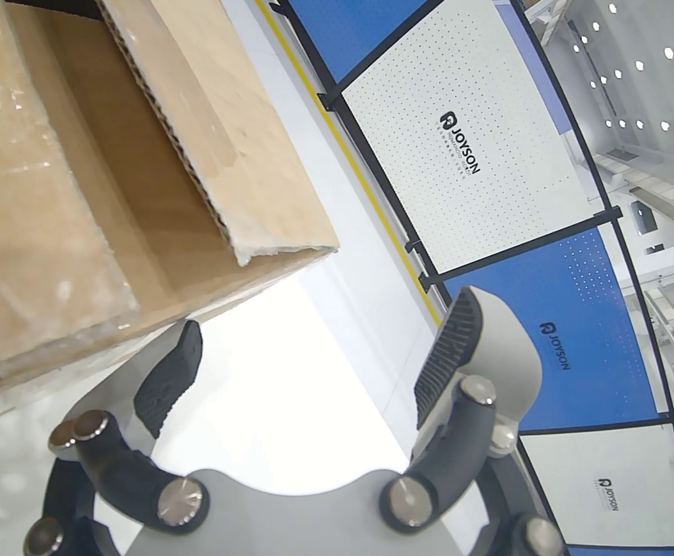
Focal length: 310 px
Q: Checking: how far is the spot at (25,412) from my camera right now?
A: 16.3 centimetres
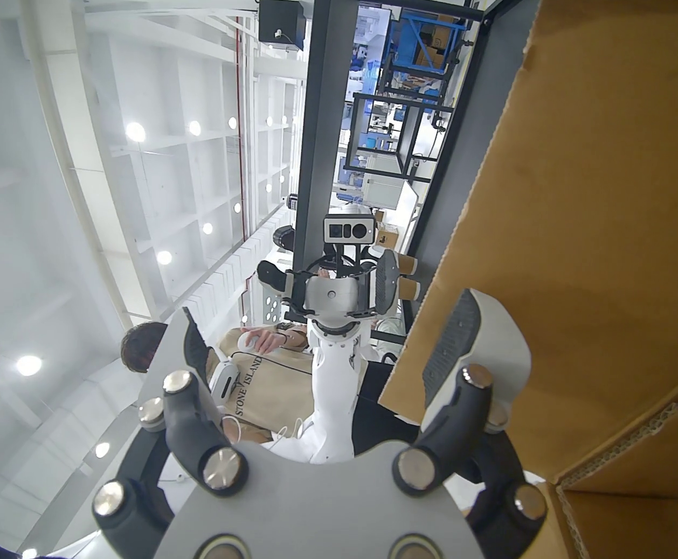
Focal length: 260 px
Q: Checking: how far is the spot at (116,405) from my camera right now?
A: 330.8 centimetres
